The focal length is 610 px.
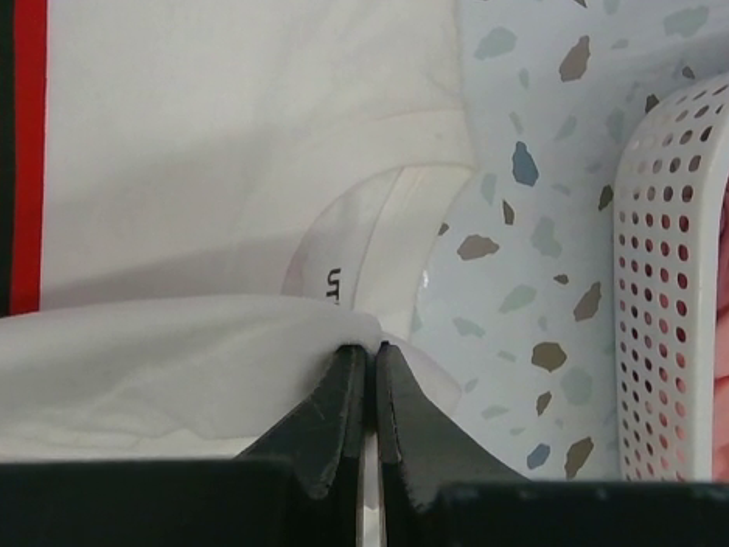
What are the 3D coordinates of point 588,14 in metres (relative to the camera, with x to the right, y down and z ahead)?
(0.102, -0.118, 0.278)

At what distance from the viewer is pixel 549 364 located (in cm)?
31.6

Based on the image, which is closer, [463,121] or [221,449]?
[221,449]

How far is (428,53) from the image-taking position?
0.859ft

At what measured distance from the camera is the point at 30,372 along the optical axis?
0.219m

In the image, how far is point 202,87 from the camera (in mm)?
241

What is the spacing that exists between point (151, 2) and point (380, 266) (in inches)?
5.48

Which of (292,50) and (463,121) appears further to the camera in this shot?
(463,121)

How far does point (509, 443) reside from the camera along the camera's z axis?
320 mm

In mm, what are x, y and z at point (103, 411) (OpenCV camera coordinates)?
(-102, 54, 238)

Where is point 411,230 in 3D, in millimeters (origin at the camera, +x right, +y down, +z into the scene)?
(21, -19, 278)

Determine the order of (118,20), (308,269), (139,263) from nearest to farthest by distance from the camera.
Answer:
(118,20)
(139,263)
(308,269)

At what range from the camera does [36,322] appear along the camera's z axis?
0.216m

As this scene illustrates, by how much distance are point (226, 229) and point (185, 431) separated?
0.083 metres

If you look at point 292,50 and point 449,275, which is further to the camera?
point 449,275

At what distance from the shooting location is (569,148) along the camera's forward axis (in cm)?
29.0

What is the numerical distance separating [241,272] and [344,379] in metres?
0.154

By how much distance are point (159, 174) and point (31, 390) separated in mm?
94

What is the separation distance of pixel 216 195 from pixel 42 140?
0.217 feet

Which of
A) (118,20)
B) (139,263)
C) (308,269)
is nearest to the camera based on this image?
(118,20)

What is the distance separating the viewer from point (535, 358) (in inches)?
12.30

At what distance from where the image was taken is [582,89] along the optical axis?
0.285 metres

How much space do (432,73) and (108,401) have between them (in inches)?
7.43
